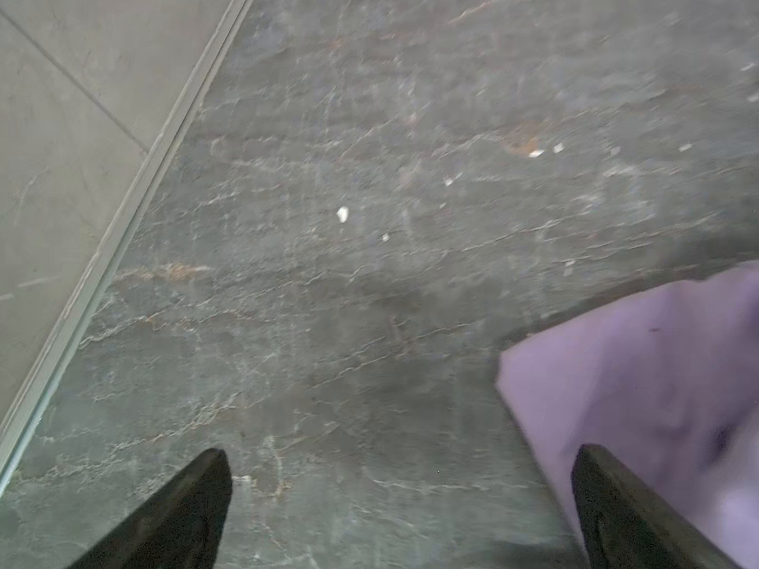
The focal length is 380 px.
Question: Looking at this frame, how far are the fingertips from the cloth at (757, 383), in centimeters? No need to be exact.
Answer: 14 centimeters.

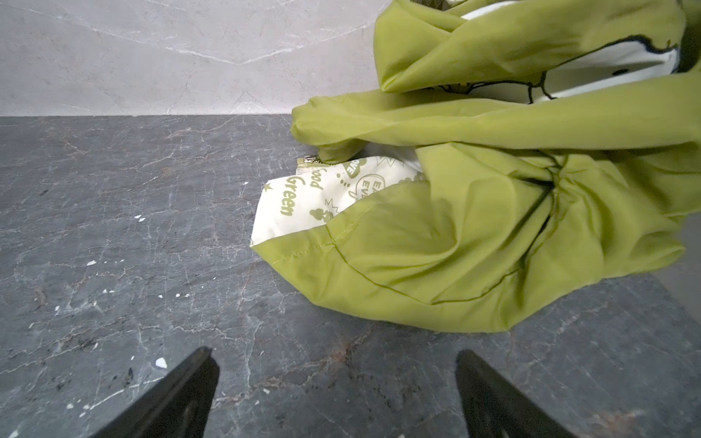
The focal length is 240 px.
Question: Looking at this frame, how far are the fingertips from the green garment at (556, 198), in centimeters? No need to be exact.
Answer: 20 centimeters.

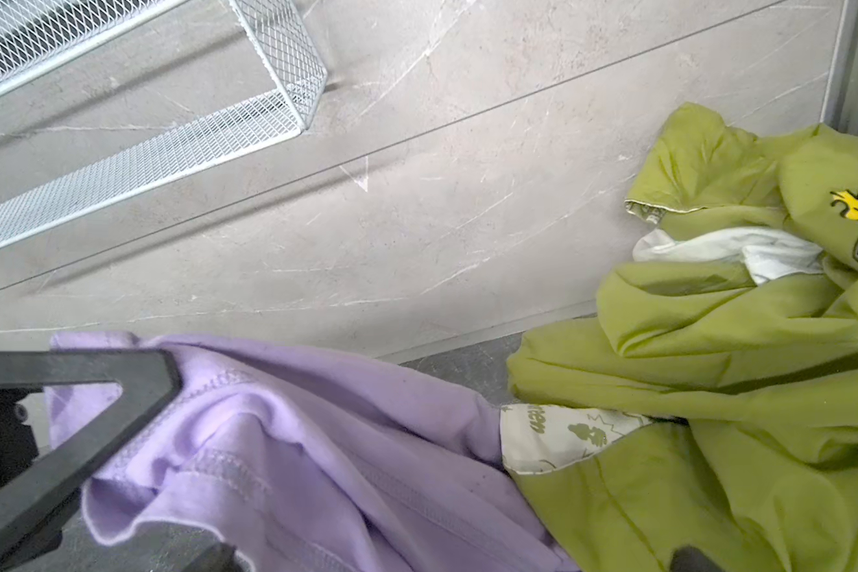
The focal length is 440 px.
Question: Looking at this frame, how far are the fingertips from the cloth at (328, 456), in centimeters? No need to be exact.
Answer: 7 centimeters.

